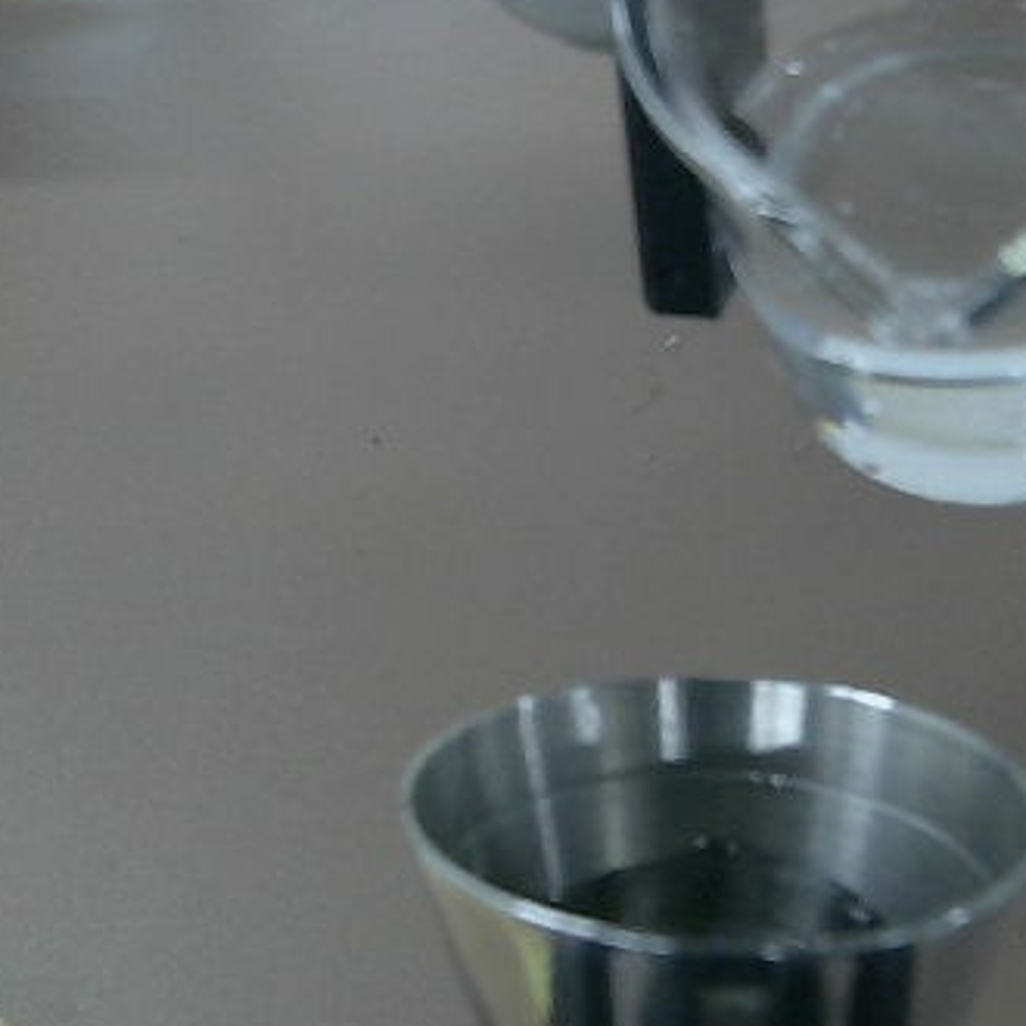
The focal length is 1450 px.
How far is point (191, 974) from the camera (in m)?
0.35
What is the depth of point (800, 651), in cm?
41.2
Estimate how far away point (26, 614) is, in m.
0.45
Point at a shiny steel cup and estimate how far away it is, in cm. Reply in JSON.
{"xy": [716, 890], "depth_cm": 13.0}
